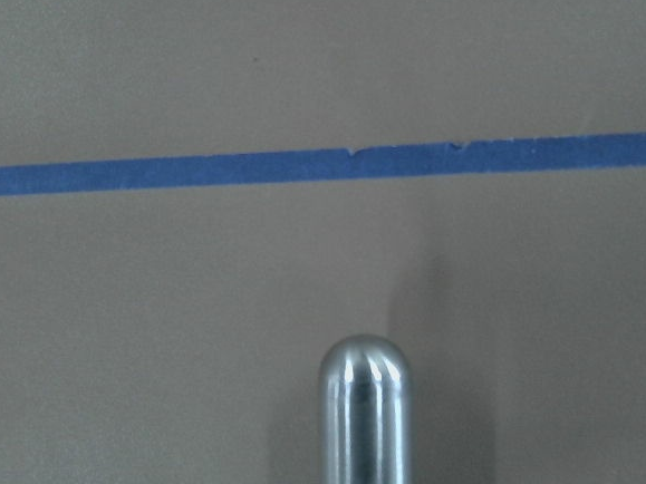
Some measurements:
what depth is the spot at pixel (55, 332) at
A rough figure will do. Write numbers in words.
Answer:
eighteen centimetres
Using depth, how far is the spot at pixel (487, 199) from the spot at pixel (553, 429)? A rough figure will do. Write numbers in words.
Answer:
seven centimetres
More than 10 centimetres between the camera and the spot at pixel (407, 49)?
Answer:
yes
